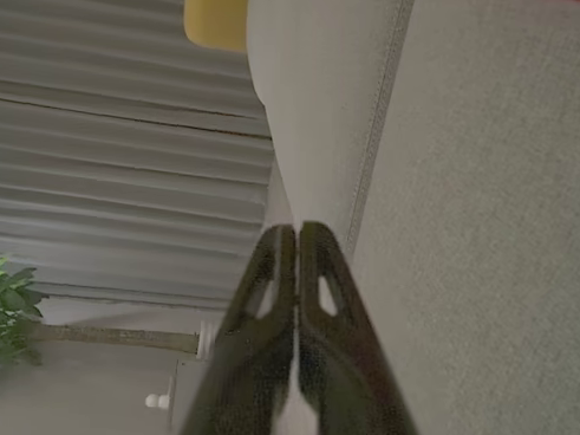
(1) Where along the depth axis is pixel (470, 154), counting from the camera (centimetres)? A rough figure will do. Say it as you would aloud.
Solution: Twenty-six centimetres.
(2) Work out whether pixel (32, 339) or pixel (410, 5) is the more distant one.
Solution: Pixel (32, 339).
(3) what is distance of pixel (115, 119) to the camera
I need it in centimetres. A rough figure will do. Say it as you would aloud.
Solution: Three hundred sixty-eight centimetres.
